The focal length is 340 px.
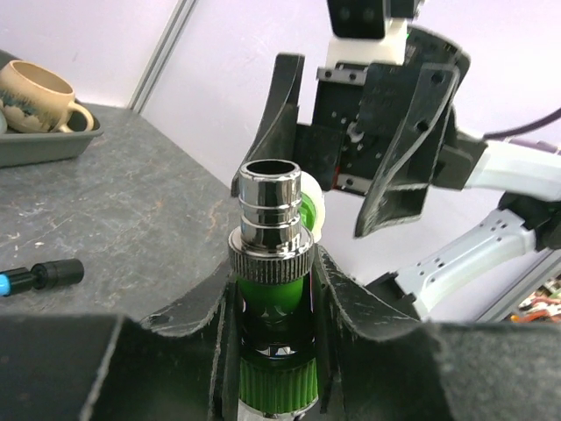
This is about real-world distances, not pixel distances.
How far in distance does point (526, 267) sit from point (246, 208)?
842 millimetres

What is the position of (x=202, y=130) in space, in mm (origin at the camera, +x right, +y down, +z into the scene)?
(-217, -213, 899)

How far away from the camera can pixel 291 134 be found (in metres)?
0.27

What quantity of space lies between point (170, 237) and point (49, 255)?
0.18 metres

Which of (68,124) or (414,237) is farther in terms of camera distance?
(414,237)

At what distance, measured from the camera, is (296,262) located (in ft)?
0.31

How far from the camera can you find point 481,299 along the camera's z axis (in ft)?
2.54

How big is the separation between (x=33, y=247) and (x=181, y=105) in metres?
0.62

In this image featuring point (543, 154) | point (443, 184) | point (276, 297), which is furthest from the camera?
point (543, 154)

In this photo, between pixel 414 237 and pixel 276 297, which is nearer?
pixel 276 297

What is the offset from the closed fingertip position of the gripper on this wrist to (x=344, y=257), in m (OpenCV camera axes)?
(0.148, 0.095, 0.701)

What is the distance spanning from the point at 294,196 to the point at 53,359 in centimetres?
6.7

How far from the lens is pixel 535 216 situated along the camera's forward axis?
465 millimetres

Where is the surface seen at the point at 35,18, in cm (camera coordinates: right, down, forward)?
(-44.3, -34.1, 60.2)

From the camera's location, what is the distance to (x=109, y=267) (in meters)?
0.42

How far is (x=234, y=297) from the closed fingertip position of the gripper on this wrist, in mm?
53

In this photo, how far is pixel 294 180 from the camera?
90 millimetres

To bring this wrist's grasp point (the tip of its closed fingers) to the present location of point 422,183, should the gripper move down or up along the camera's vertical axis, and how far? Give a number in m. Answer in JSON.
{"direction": "up", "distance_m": 0.037}

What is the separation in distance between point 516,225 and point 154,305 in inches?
19.47

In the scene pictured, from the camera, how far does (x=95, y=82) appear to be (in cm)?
78.5

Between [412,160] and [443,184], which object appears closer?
[412,160]

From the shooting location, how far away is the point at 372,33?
248 millimetres

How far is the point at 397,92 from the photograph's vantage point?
23.7 centimetres

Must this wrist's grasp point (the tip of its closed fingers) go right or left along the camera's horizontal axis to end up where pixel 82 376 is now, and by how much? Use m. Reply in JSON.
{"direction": "left", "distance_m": 0.017}

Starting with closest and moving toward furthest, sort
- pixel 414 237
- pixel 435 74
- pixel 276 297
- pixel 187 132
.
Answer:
pixel 276 297
pixel 435 74
pixel 414 237
pixel 187 132

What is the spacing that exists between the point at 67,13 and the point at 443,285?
812 millimetres

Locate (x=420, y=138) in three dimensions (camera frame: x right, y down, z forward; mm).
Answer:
(83, -45, 210)
